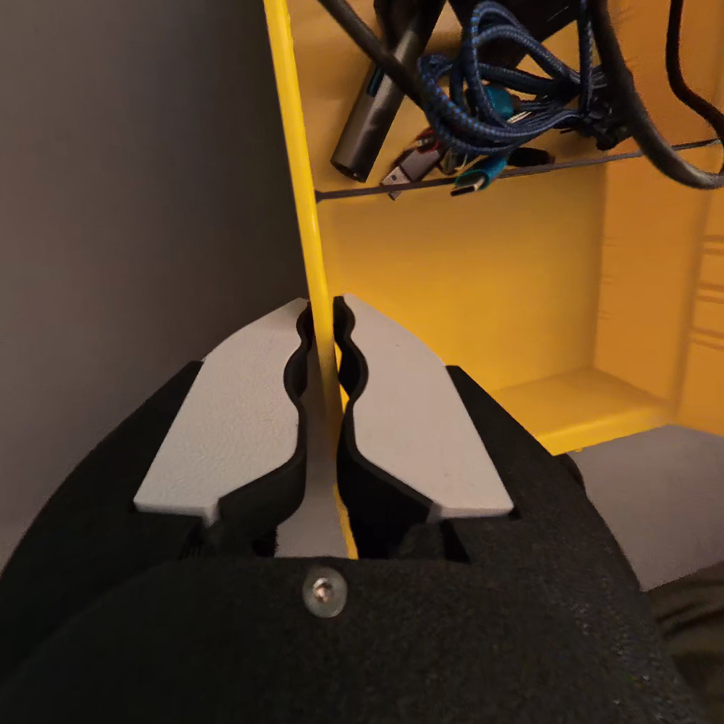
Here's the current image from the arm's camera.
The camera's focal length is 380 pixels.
What depth would a depth sensor at the camera report for the yellow bin located at column 464, row 290?
Answer:
8.7 in
Need the farther of the slim grey hub located at column 381, row 104 and the spot at column 717, row 269 from the camera.
Answer:
The spot at column 717, row 269
The spot at column 473, row 711 is how far from the camera?
Answer:
1.8 in
